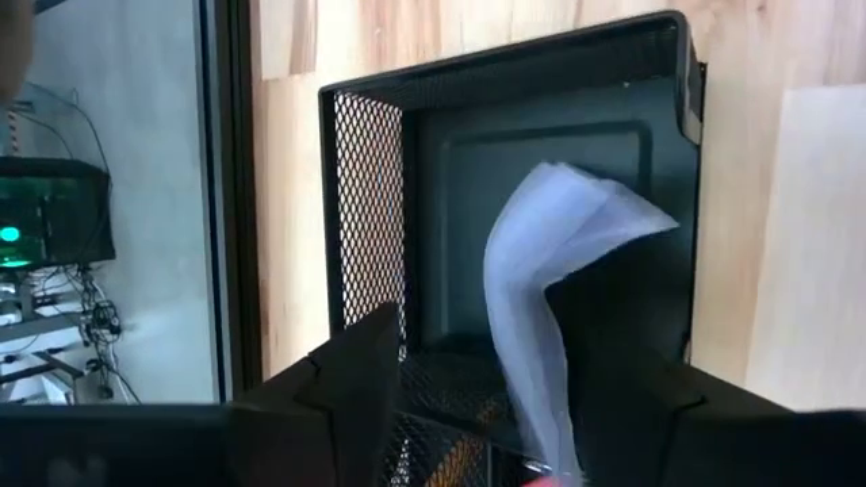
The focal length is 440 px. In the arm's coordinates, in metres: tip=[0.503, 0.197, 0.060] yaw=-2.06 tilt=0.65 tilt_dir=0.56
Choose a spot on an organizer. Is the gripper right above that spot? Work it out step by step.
Organizer: pixel (543, 81)
Where the gripper would land: (551, 295)
Offset right in the picture: about 0.006 m
Offset up in the picture: about 0.068 m
Picture right, in the arm's axes = (cos(yaw), sin(yaw)) = (cos(-2.06), sin(-2.06)) = (-0.470, -0.883)
Picture up, in the arm's axes = (-sin(yaw), cos(yaw)) = (0.883, -0.470)
Move = offset right * picture right + offset up * picture up = 0.006 * (-0.470, -0.883) + 0.068 * (0.883, -0.470) = (0.057, -0.037) m
Target = tip + move = (0.503, 0.197) + (0.057, -0.037) = (0.560, 0.160) m
Length of the move = sqrt(0.057^2 + (-0.037)^2) = 0.068 m
Lined up (within 0.02 m)? 0.068 >= 0.02, so no
